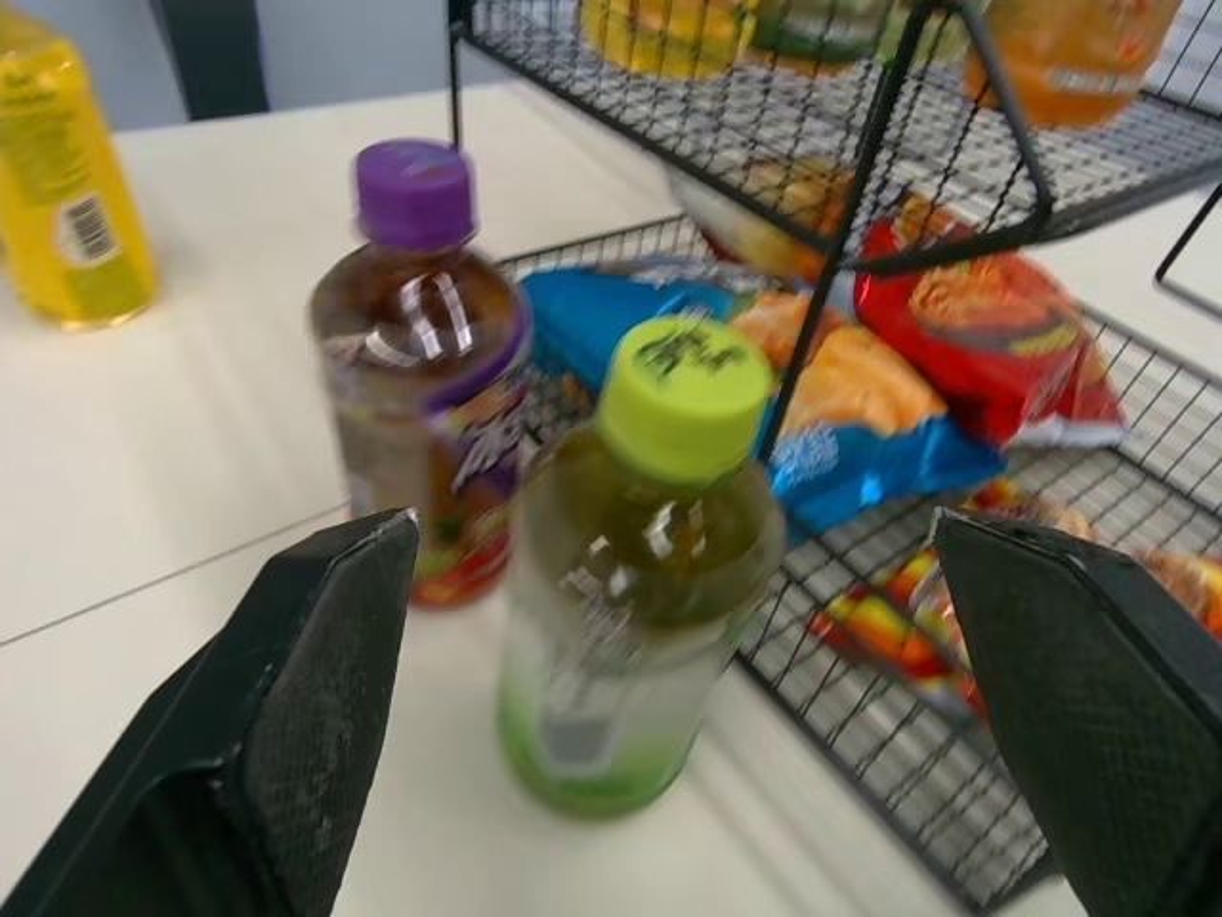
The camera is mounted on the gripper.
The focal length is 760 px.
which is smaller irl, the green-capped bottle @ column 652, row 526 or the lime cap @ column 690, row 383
The lime cap
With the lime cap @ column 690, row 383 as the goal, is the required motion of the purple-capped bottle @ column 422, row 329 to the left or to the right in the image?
Right
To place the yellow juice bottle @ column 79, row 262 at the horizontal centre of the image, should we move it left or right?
Right
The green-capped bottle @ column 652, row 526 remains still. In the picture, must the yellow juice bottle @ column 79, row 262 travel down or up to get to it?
Down
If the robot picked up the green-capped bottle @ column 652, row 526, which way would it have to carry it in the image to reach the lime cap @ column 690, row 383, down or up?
Up
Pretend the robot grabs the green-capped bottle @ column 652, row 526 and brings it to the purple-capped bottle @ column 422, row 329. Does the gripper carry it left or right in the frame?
Left
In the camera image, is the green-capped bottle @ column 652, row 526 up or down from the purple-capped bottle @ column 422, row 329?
Down
